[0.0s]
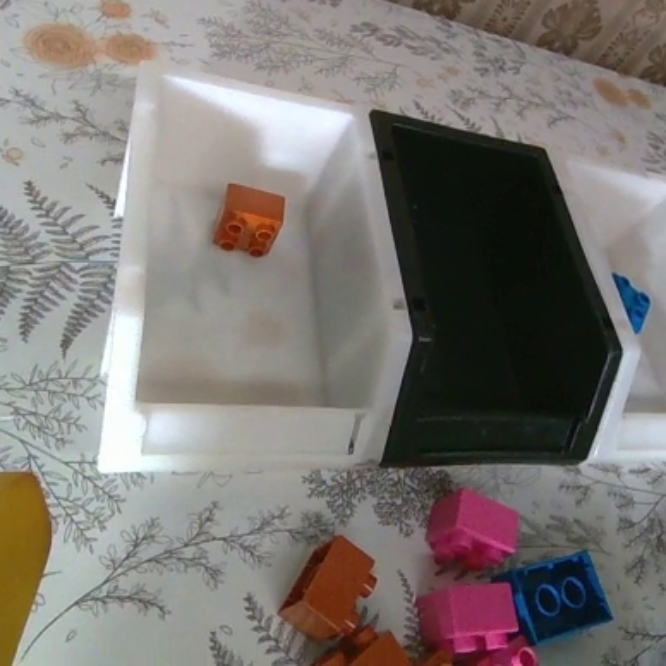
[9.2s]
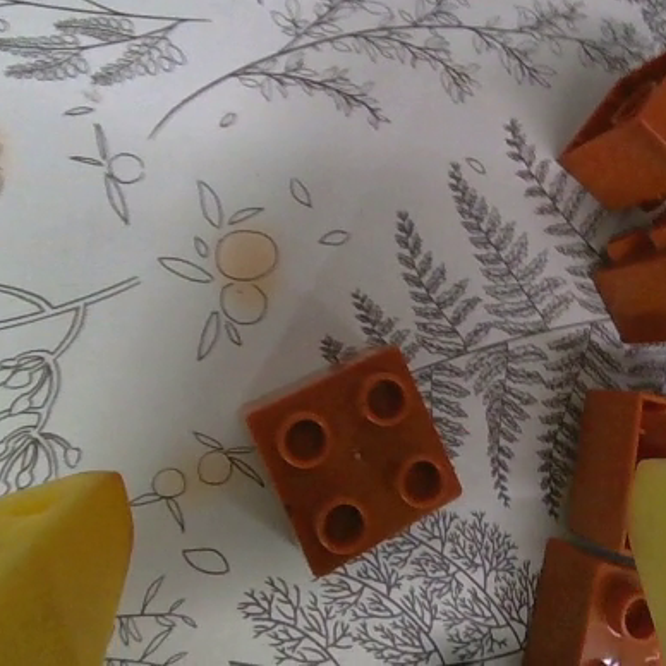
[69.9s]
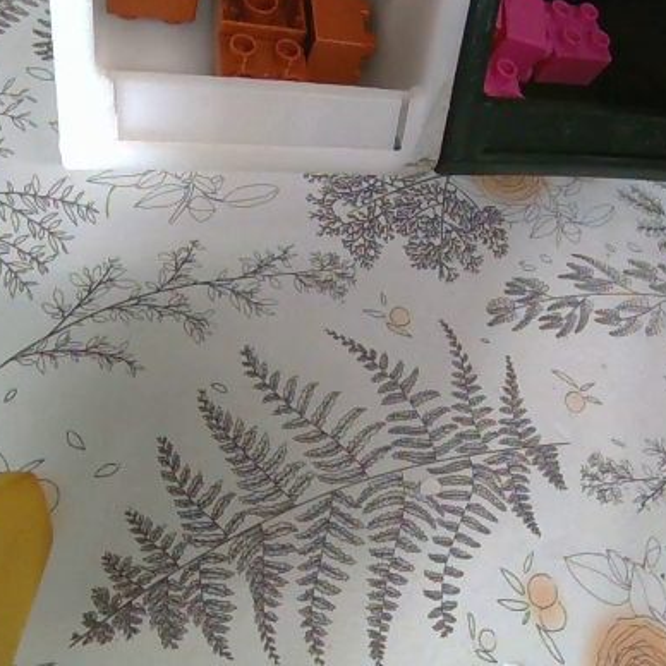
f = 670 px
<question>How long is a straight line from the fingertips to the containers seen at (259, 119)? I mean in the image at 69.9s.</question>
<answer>13.9 cm.</answer>
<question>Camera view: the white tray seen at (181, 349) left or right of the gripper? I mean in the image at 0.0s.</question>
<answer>Left.</answer>
